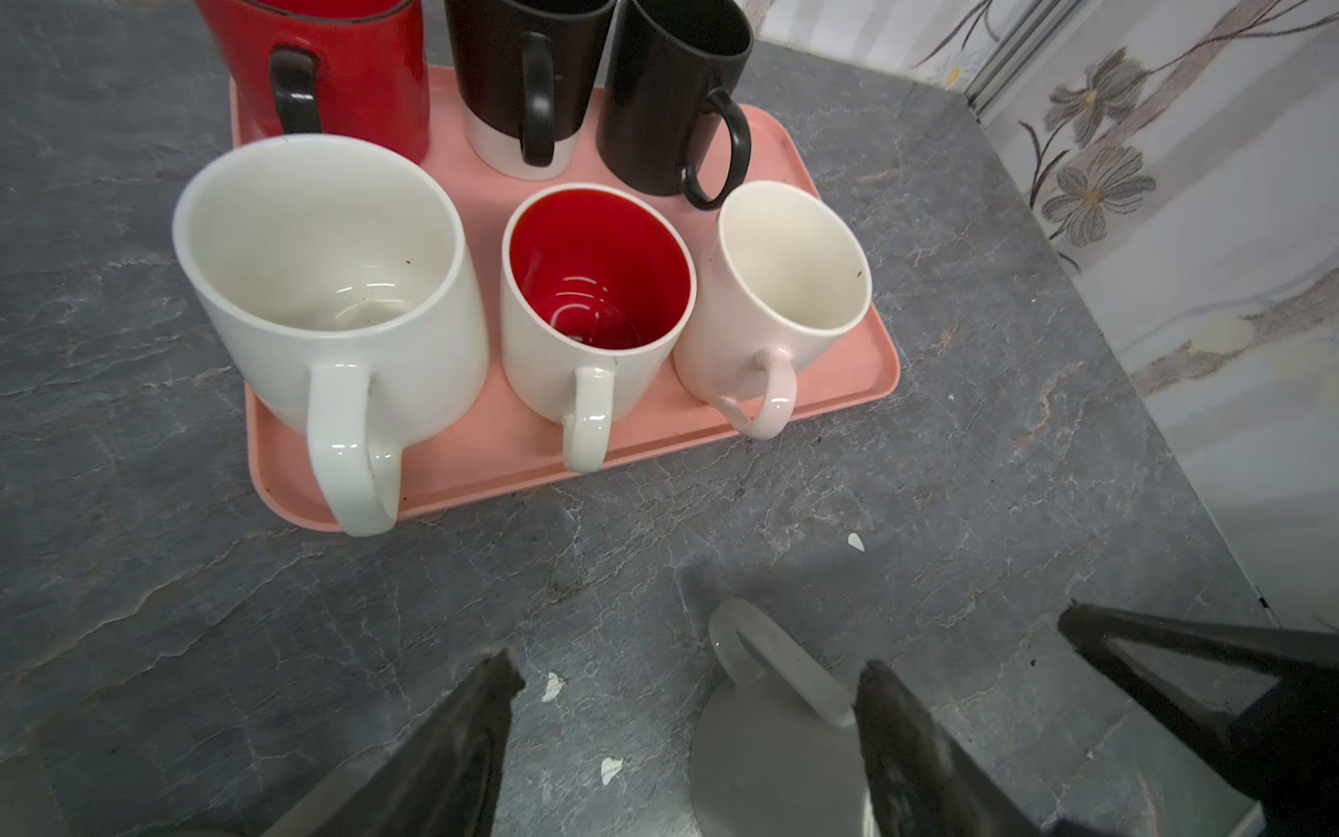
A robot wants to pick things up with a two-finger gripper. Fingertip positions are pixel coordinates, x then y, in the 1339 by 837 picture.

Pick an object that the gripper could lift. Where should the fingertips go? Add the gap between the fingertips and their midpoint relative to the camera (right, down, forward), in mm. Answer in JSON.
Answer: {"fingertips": [[225, 372], [480, 275]], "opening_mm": 90, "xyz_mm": [-120, -34, 177]}

